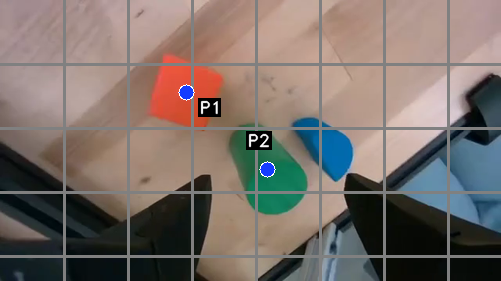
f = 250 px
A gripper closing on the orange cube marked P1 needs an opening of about 2.9 cm.
